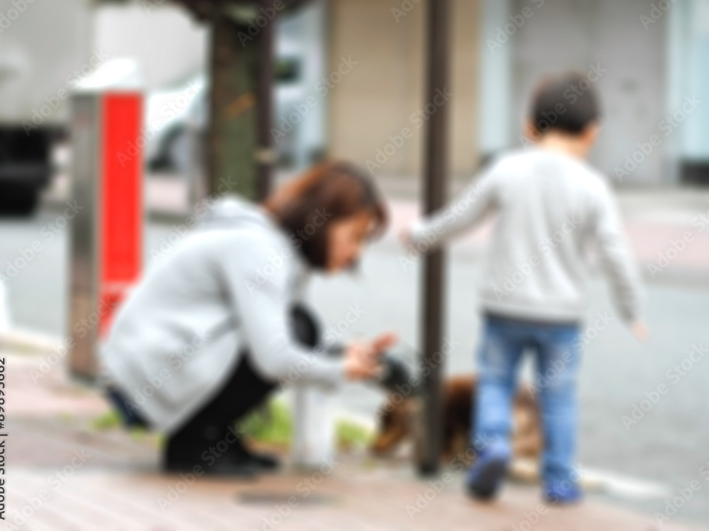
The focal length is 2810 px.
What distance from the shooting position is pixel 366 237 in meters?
9.12

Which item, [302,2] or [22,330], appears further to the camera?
[22,330]

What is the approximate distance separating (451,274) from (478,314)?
4866 mm

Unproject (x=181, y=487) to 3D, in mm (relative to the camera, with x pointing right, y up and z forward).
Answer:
(-528, -680, 8571)

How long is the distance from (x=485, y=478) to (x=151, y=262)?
1728 cm

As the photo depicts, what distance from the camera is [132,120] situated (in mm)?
12665

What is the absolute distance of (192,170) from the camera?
35.9 metres

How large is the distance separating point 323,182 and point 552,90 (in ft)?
2.61

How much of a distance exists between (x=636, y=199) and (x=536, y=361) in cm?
2890

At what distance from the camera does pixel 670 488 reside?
10.0 m

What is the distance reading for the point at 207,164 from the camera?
11.4 m

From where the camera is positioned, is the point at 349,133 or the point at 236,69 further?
the point at 349,133

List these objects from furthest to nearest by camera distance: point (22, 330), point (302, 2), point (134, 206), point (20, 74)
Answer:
point (20, 74)
point (22, 330)
point (134, 206)
point (302, 2)

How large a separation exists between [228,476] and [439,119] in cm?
141

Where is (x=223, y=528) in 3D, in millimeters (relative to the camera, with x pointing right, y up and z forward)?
(-357, -716, 7637)

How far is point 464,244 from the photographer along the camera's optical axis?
92.1 ft

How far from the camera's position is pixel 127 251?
1279 centimetres

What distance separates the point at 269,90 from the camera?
34.4ft

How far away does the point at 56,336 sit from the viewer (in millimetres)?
16658

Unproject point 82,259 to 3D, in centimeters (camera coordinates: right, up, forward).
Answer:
(-124, 3, 1281)

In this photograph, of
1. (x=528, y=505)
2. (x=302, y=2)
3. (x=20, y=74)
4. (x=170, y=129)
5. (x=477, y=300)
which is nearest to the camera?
(x=528, y=505)

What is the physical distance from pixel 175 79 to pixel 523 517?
51.2 feet

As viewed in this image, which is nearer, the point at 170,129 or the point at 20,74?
the point at 20,74
